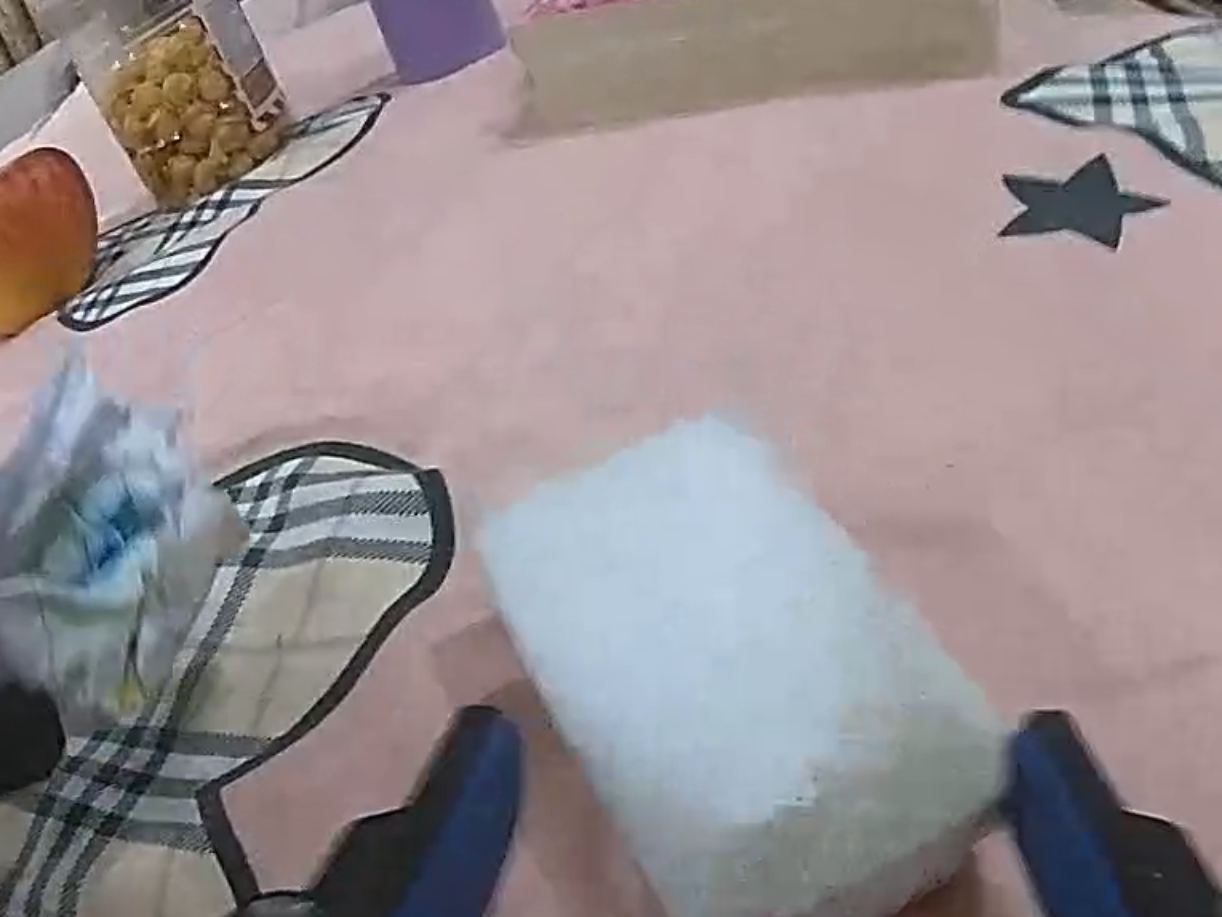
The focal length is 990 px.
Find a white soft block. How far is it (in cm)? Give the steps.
Location: (776, 733)
Edge pixels: (588, 777), (895, 595)
Span in pixels = √((895 − 588)² + (777 − 595)²) = 357 px
Actual span ≈ 4.6 cm
Distance from the camera = focal length × actual span ÷ span in pixels = 990 × 4.6 ÷ 357 = 12.8 cm
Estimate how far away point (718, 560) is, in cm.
13.7
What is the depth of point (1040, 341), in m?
0.21
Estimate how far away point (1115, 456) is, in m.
0.18
